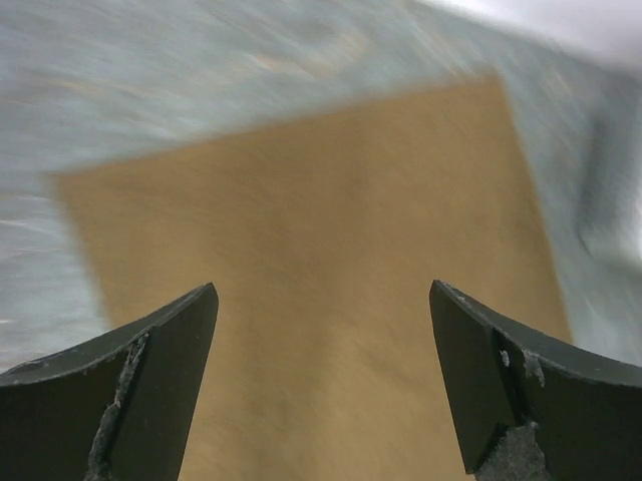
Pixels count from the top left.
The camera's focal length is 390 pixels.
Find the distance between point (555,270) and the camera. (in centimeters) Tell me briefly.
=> About 48.6 cm.
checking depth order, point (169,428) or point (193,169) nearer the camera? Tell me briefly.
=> Point (169,428) is nearer the lens.
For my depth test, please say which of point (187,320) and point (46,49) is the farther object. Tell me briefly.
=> That would be point (46,49).
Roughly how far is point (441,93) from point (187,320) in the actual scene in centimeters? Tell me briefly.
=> My estimate is 41.0 cm.
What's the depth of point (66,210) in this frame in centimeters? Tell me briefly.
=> Close to 32.4 cm.
